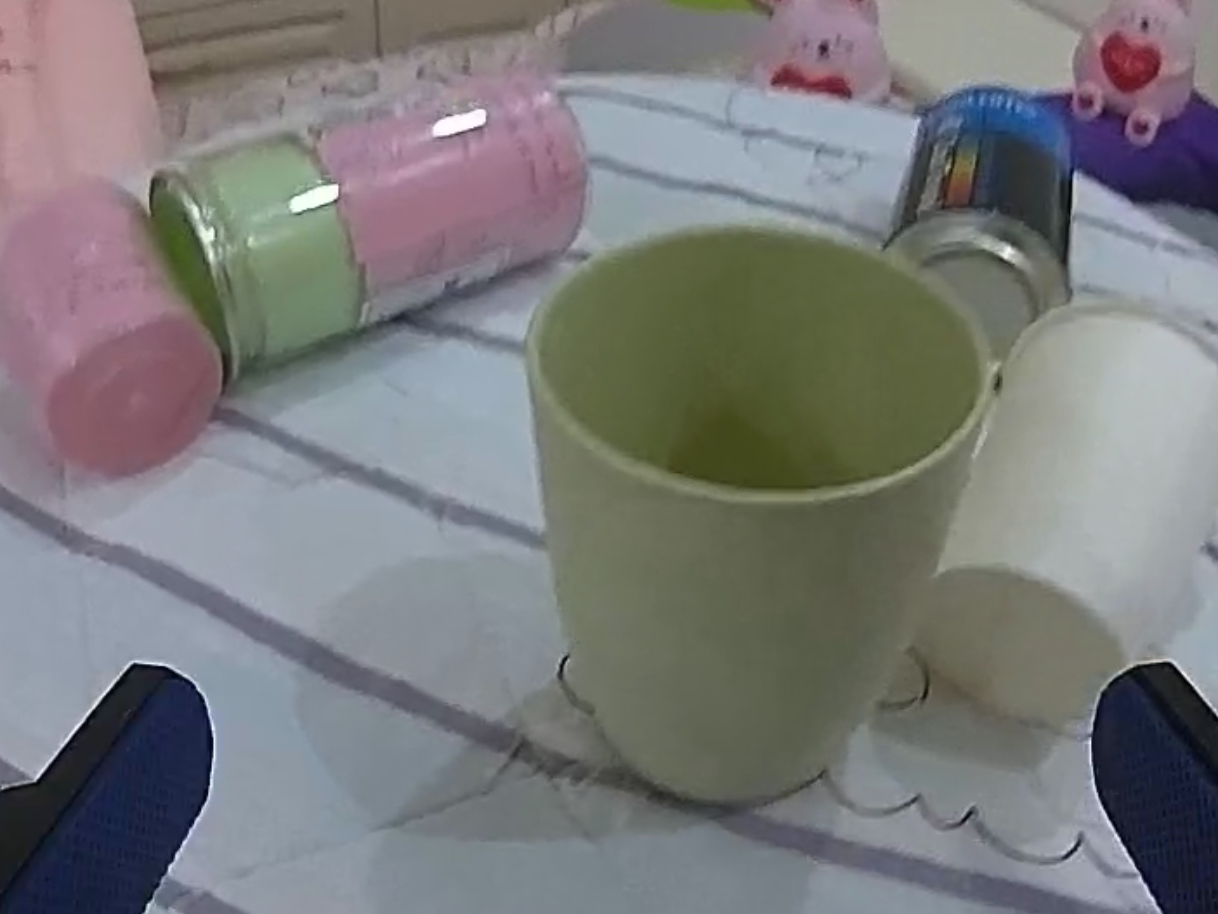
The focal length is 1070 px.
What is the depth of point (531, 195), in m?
0.340
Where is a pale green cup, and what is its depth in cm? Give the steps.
Position in the image: (759, 410)
Edge pixels: (642, 772), (799, 234)
Apparent span = sqrt((799 - 642)^2 + (772 - 234)^2) = 560 px
True span: about 11.2 cm
Distance from the camera = focal length * true span / apparent span = 1070 * 11.2 / 560 = 21.4 cm
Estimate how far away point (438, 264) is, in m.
0.327
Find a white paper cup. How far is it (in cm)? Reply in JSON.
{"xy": [1116, 441], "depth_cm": 22.9}
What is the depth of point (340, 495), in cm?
28.1
